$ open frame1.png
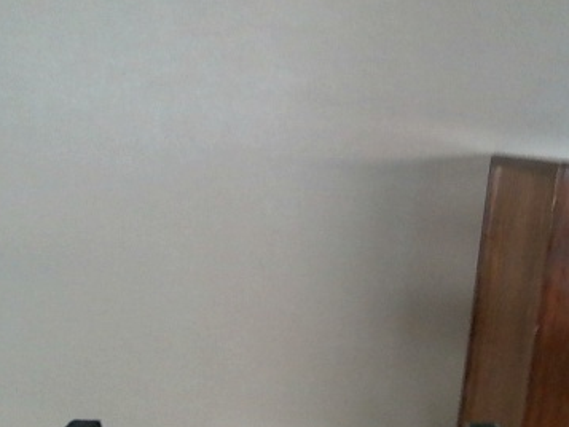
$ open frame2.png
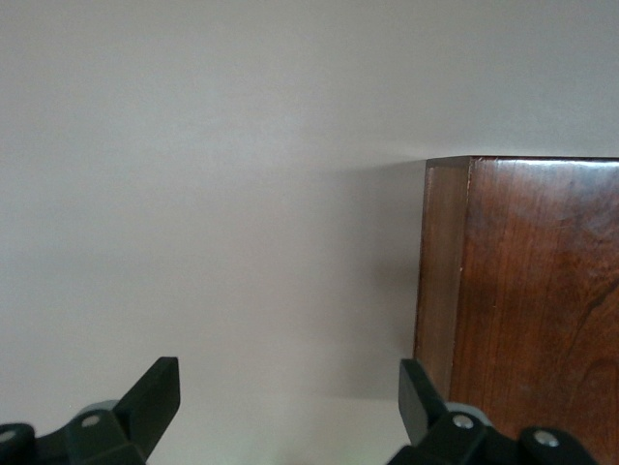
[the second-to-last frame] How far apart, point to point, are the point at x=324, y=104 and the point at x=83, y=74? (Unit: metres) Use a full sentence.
Going straight from the point at x=324, y=104 to the point at x=83, y=74 covers 0.248 metres.
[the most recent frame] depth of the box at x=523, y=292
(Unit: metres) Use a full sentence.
The box at x=523, y=292 appears at a camera distance of 0.379 metres.
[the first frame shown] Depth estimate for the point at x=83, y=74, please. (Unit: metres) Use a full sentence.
The distance between the lens and the point at x=83, y=74 is 0.643 metres.
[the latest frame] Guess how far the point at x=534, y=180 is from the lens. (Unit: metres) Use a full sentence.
In camera coordinates, the point at x=534, y=180 has a depth of 0.359 metres.
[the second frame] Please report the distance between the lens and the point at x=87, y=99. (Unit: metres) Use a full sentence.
The camera is separated from the point at x=87, y=99 by 0.601 metres.
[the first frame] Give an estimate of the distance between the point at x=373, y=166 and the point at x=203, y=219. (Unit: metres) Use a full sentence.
The actual distance between the point at x=373, y=166 and the point at x=203, y=219 is close to 0.183 metres.
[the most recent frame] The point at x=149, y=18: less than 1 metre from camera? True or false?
true
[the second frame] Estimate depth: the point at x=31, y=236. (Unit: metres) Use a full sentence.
From where the picture was taken, the point at x=31, y=236 is about 0.654 metres away.
